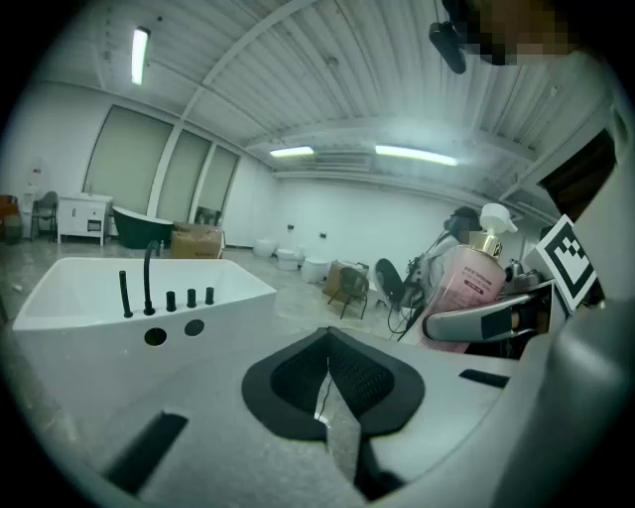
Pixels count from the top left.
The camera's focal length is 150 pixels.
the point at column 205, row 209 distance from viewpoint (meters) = 3.26
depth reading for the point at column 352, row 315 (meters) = 2.27
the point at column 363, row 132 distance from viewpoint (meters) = 2.05
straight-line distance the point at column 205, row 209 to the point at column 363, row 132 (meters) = 4.01
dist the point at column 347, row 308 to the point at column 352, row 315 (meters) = 0.24
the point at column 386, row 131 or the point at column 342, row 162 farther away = point at column 342, row 162
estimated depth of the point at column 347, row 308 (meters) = 2.51
